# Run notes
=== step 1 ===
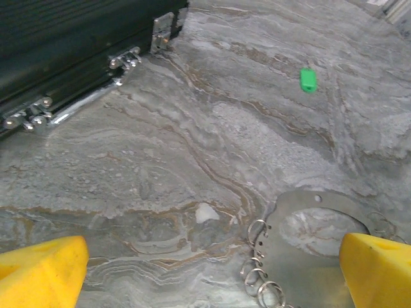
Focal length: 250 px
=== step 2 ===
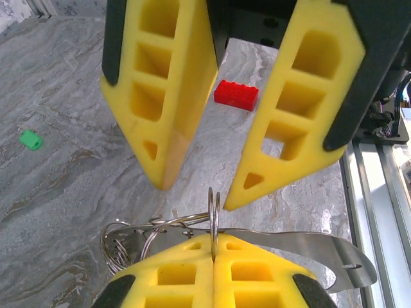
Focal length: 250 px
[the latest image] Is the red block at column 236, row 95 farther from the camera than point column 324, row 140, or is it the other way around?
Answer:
red block at column 236, row 95
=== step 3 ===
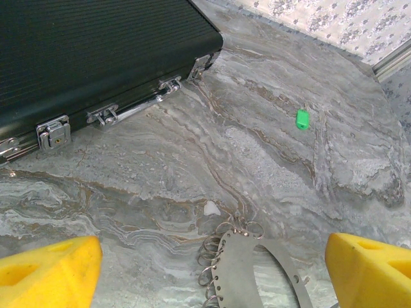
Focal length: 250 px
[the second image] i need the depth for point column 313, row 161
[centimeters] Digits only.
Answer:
7.0
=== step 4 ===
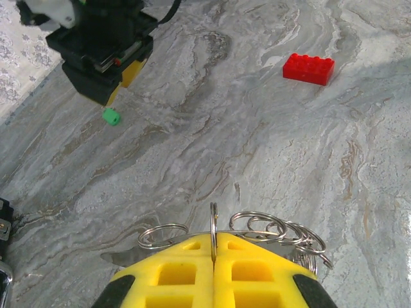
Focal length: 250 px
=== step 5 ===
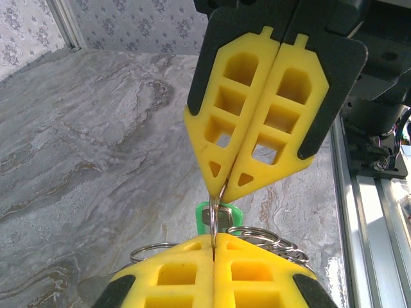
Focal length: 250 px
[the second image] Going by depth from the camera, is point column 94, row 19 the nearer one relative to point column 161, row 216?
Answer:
No.
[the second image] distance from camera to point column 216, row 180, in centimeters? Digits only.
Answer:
32.3
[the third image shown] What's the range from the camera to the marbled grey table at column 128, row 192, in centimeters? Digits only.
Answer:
26.1
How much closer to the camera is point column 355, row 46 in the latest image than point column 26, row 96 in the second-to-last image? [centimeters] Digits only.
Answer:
48.1
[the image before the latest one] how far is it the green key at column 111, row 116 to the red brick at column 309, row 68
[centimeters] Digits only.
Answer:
32.1
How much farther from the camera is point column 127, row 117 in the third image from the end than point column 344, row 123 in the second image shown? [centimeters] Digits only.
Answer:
23.1
